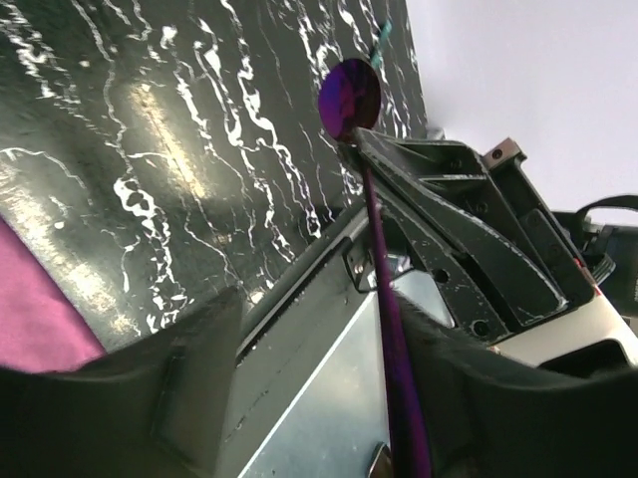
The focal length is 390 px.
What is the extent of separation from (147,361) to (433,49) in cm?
78.5

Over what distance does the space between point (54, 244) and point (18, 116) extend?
0.309 ft

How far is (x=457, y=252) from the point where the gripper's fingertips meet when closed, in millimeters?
81

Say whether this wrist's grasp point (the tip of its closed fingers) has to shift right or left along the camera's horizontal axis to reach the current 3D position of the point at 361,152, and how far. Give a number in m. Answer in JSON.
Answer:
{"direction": "right", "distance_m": 0.020}

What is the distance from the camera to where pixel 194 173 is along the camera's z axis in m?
0.382

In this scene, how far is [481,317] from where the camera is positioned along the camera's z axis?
19.2 centimetres

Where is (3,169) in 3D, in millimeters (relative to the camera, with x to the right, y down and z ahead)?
(-220, -51, 267)

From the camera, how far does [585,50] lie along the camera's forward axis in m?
0.597

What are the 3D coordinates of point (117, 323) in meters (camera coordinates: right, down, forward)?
(-0.179, 0.071, 0.340)

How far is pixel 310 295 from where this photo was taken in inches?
21.28

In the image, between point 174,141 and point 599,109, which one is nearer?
point 174,141

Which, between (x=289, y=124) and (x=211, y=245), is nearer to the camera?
(x=211, y=245)

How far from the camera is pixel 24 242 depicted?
27.8 centimetres

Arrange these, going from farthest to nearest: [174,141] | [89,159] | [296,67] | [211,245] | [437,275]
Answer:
[296,67] > [211,245] > [174,141] > [89,159] > [437,275]

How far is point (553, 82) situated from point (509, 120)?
0.323 ft

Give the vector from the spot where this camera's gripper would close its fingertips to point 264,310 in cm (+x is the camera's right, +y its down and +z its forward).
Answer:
(-6.7, 6.4, 33.2)

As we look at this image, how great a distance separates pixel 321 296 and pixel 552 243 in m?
0.395

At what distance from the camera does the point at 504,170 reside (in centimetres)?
21.9

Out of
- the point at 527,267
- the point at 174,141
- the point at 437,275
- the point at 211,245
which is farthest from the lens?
the point at 211,245

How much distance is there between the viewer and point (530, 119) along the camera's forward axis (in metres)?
0.707

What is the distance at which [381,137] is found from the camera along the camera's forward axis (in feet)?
0.600

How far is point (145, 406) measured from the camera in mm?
60

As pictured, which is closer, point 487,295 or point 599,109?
point 487,295

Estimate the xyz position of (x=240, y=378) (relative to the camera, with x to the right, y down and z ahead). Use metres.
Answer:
(-0.094, 0.161, 0.457)

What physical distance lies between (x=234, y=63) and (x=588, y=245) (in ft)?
1.177

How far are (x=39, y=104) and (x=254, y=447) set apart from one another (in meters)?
0.432

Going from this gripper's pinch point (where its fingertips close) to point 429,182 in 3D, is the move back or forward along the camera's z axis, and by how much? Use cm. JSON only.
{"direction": "forward", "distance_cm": 4.0}
